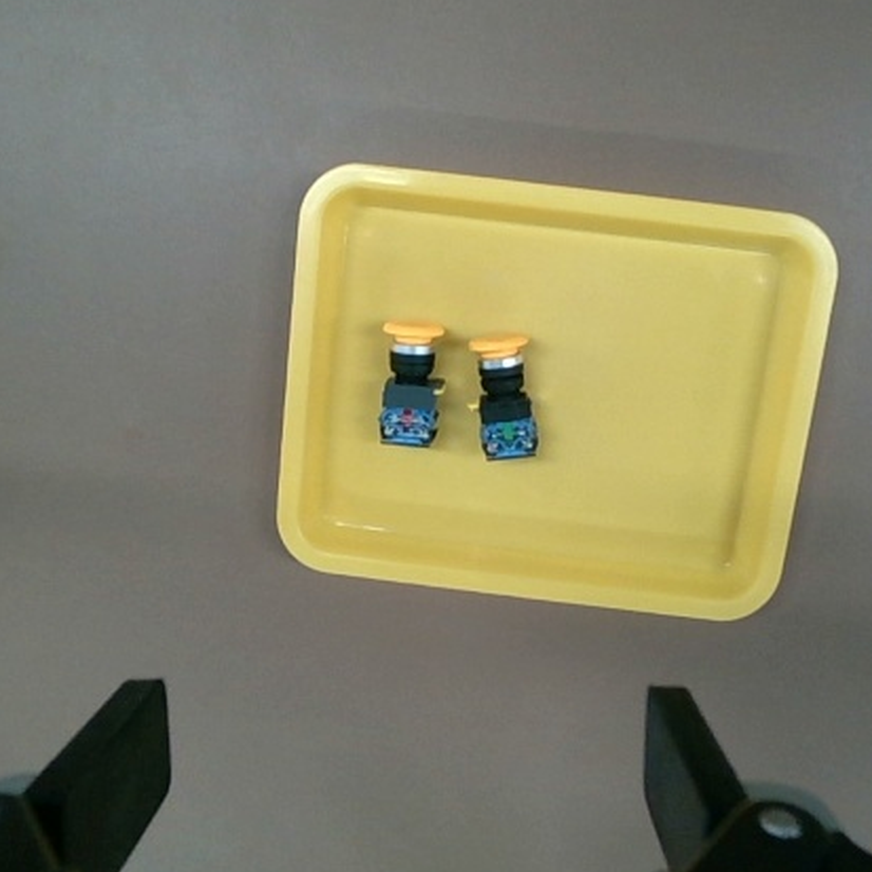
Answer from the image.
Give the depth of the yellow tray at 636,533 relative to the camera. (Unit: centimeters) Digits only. 56
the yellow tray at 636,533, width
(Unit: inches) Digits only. 13
